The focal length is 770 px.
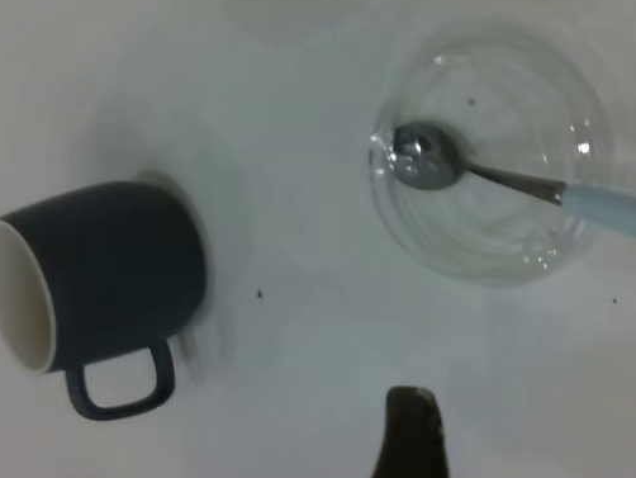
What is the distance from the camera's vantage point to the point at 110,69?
43.4 cm

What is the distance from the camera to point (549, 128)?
256 mm

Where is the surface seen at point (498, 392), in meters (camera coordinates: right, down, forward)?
(0.068, 0.058, 0.293)

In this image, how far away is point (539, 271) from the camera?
0.885 feet

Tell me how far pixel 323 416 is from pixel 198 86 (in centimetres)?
17.3

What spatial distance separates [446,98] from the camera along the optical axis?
0.924 feet

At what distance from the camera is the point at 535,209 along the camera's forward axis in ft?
0.87

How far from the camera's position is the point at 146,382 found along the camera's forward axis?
19.15 inches

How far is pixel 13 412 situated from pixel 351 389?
418mm

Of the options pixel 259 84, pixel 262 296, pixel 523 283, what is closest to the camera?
pixel 523 283

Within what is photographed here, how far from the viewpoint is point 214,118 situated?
379 millimetres

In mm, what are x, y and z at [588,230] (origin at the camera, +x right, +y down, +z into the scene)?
(88, -3, 253)

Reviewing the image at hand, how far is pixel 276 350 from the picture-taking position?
38.4 centimetres

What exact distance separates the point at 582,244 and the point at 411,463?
0.17 meters

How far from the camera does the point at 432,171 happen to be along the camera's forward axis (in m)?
0.28

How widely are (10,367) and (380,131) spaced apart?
459mm

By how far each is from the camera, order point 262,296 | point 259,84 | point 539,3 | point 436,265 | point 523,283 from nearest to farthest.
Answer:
1. point 539,3
2. point 523,283
3. point 436,265
4. point 259,84
5. point 262,296

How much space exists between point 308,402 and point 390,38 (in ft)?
0.59

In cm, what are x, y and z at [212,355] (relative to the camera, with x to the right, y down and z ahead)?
(-5.8, 6.4, 42.6)

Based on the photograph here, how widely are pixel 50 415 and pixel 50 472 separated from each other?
0.194 feet

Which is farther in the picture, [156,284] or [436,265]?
[156,284]

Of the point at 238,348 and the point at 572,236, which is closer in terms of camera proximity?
the point at 572,236

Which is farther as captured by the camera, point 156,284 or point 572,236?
point 156,284
